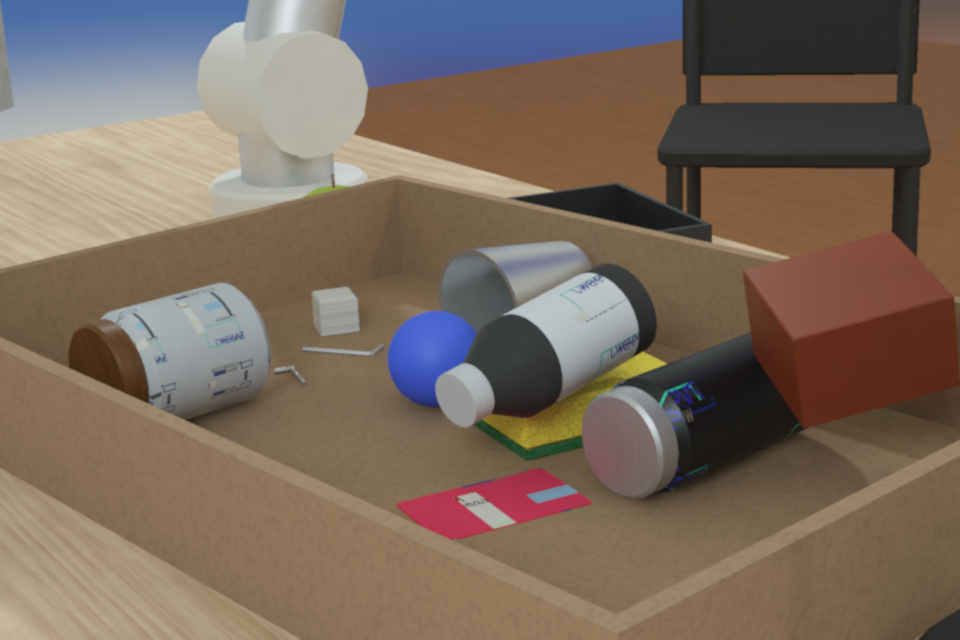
Q1. Tell me how far it is between the box located at (x=852, y=328) and the point at (x=502, y=496). A rough figure will do.
A1. 20 cm

Q2. which one closer to camera, the point at (x=393, y=319) or the box located at (x=852, y=328)?
A2. the box located at (x=852, y=328)

Q3. Report the depth value at the ball located at (x=427, y=353). A rough figure will do.
A3. 94 cm

Q4. How much distance lies between the card located at (x=493, y=504) and the jar located at (x=684, y=420), point to point? A rough figure will do.
A4. 11 cm

